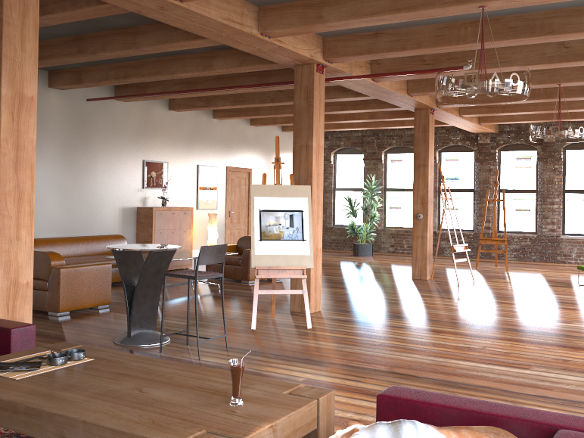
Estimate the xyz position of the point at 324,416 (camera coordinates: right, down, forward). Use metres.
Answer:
(0.14, 0.86, 2.95)

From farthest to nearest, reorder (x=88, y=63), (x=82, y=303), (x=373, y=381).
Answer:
(x=88, y=63) → (x=82, y=303) → (x=373, y=381)

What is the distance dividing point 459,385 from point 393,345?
1415 millimetres

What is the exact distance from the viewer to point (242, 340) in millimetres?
6685

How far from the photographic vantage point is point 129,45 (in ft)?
25.4

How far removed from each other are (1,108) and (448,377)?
3.90 m

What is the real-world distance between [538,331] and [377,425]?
5.62m

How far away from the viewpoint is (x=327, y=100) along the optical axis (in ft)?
37.6

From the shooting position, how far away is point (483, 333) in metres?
7.30

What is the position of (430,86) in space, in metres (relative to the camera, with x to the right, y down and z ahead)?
(2.17, -2.08, 10.48)

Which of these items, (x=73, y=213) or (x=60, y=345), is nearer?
(x=60, y=345)

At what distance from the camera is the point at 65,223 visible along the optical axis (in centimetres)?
1102

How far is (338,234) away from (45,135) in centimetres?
949

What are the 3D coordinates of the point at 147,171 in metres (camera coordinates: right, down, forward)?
(-2.75, -0.90, 12.64)

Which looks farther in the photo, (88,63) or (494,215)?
(494,215)

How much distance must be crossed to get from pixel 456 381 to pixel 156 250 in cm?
291

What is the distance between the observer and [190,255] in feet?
32.1

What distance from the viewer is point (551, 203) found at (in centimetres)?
1558

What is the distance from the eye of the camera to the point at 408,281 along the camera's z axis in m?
11.8

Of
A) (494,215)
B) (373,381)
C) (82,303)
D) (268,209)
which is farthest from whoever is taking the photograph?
(494,215)

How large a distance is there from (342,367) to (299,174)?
3.20m

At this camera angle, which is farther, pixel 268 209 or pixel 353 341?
pixel 268 209

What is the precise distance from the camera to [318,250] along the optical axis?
841 cm
